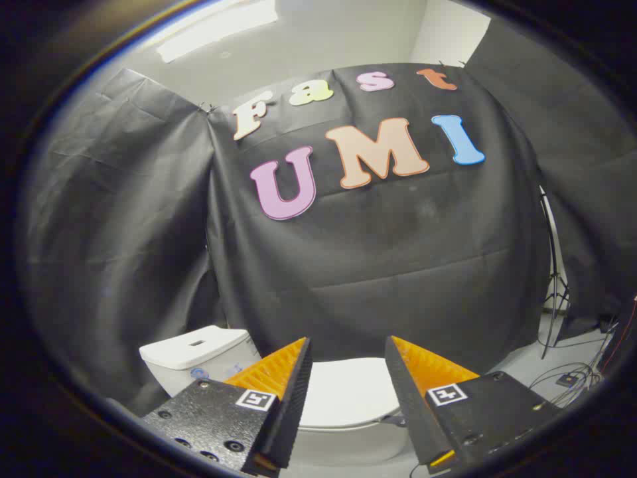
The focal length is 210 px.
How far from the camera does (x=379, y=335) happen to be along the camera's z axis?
641mm

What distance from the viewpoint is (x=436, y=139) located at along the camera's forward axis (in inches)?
26.35

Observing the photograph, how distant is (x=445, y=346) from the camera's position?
55.4cm

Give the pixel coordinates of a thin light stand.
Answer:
(554,279)

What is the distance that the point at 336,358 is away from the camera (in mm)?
681

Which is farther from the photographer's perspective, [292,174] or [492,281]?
[292,174]

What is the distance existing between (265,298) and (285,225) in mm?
342

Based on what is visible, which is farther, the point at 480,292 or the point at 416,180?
the point at 416,180

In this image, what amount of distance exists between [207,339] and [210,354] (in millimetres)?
120

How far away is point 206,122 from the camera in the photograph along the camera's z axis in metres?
1.110

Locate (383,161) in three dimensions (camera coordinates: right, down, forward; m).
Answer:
(0.235, -0.336, 0.727)

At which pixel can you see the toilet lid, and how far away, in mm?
[345, 393], 362 mm

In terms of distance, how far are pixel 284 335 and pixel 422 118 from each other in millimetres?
1187

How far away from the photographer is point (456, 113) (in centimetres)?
64.5

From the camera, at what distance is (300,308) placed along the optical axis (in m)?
0.756

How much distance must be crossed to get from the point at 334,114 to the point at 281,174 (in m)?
0.414

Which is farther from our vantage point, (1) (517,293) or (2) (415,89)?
(2) (415,89)

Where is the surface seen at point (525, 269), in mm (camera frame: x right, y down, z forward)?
(737, 127, 489)

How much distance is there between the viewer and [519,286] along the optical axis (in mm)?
490
